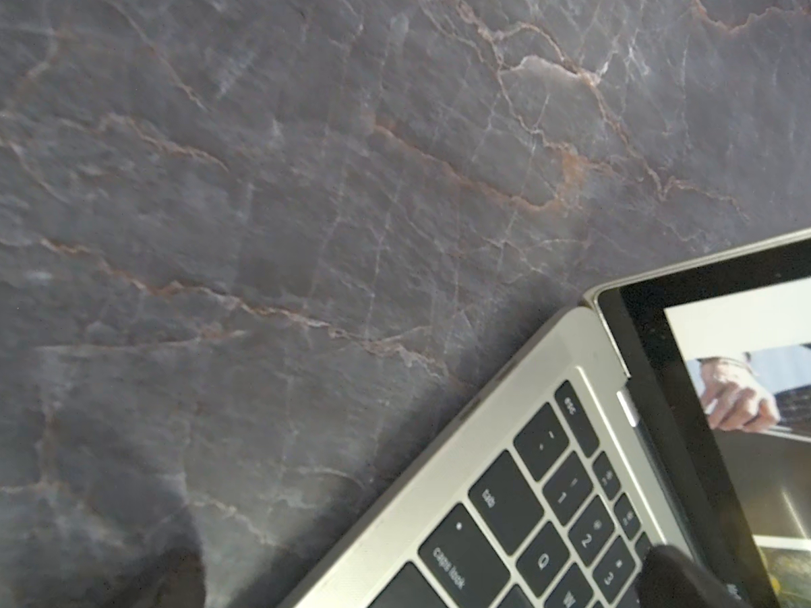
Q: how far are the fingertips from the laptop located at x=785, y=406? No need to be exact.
0.11 meters
